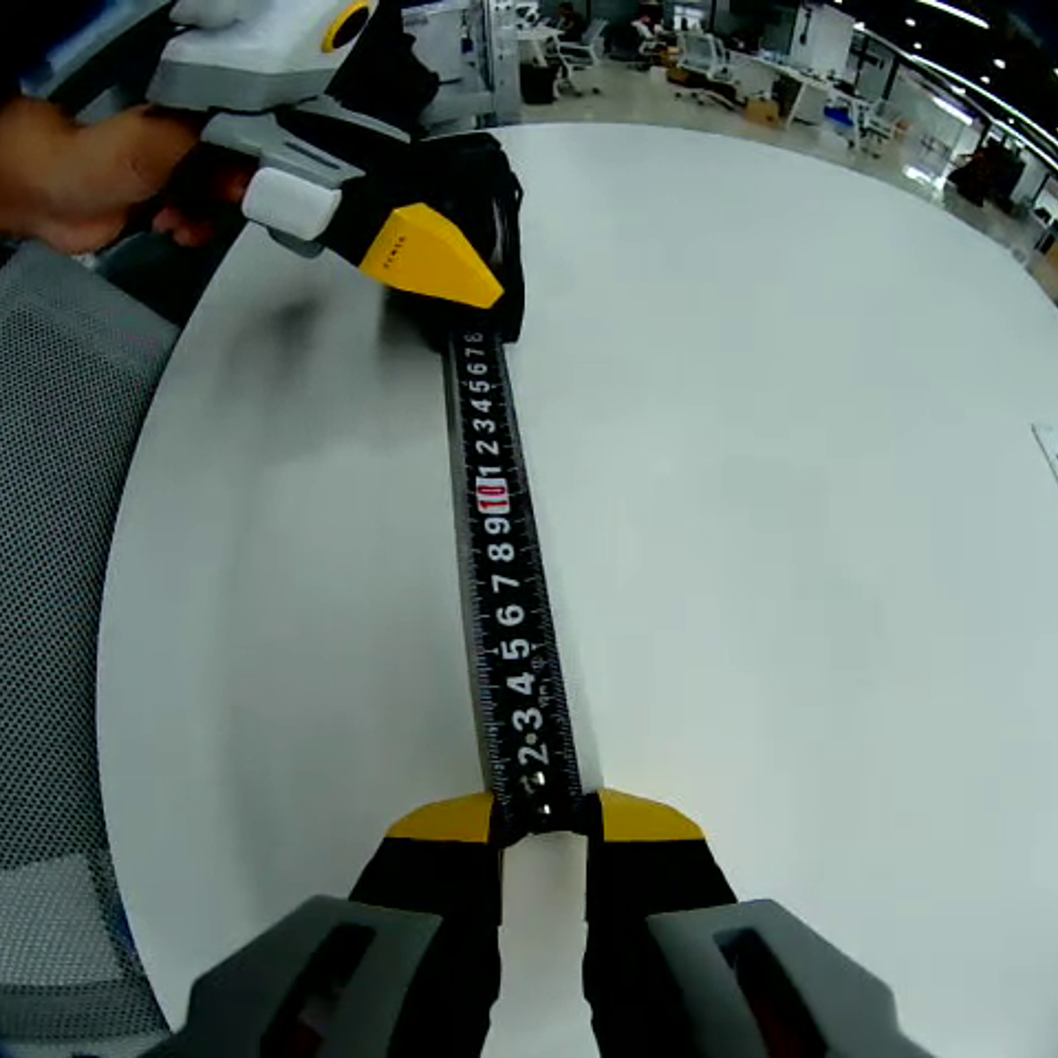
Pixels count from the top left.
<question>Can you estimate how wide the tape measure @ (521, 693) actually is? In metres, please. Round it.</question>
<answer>0.02 metres.</answer>
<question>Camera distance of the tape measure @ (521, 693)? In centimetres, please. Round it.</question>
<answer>11 centimetres.</answer>
